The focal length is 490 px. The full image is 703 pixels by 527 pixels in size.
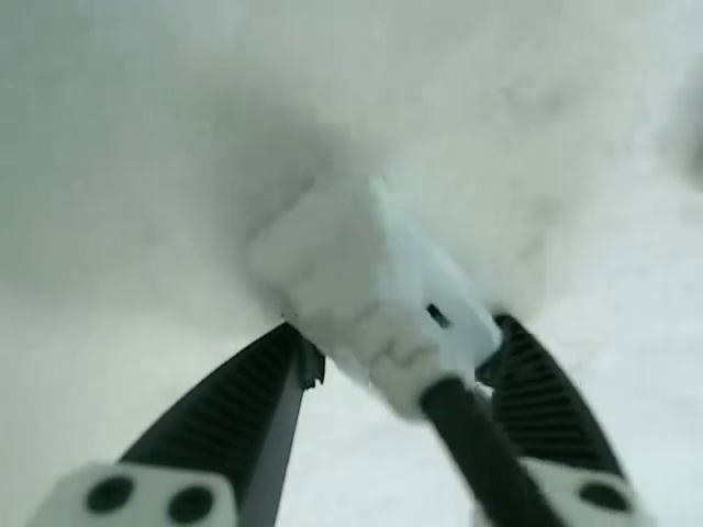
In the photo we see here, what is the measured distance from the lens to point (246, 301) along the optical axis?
4.47 inches

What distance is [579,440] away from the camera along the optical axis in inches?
3.42

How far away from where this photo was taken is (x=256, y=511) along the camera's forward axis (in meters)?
0.084

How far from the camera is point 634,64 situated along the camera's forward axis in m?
0.090

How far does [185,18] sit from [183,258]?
4.8 cm

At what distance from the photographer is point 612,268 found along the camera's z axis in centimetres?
11.1

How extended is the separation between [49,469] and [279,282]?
90 millimetres

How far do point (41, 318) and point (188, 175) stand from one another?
0.172 feet

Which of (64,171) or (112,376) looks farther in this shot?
(112,376)

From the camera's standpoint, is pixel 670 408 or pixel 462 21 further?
pixel 670 408

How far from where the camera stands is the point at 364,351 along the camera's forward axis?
0.320ft

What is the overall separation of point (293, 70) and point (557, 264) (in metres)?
0.069

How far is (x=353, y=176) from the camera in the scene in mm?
101

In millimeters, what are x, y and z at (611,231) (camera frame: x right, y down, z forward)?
(53, -7, 106)

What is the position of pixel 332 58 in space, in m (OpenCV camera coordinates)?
(-0.005, -0.037, 0.090)

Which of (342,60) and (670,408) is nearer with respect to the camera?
(342,60)

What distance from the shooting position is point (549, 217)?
105mm

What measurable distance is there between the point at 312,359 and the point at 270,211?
0.037 meters

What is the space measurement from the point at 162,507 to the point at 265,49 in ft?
0.249

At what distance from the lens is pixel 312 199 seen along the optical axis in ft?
0.340

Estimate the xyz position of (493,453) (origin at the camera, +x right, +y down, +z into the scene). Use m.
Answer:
(0.021, 0.031, 0.080)
